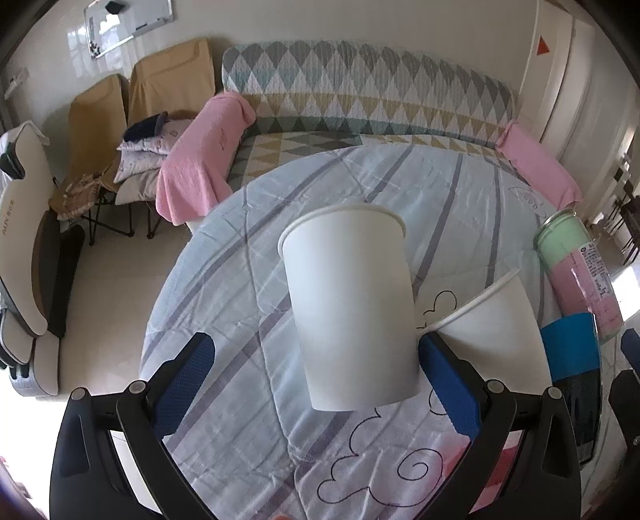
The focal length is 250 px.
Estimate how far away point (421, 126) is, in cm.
99.4
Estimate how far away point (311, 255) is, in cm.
11.0
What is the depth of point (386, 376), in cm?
9.2
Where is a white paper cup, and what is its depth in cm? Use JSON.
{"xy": [343, 255], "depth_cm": 10.4}
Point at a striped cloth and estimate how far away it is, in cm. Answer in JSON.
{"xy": [252, 447], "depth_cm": 10.6}
